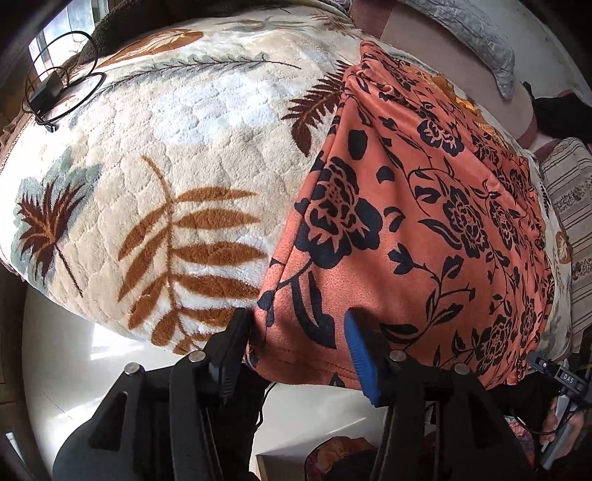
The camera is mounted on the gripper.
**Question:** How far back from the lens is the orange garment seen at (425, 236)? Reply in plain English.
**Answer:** I'd say 0.142 m.

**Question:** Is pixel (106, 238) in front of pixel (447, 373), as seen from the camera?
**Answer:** No.

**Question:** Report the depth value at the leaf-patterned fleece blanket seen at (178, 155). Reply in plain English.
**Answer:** Approximately 0.122 m.

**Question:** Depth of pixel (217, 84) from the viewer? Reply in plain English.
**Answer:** Approximately 0.148 m.

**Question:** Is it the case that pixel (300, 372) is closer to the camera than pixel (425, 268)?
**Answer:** Yes.

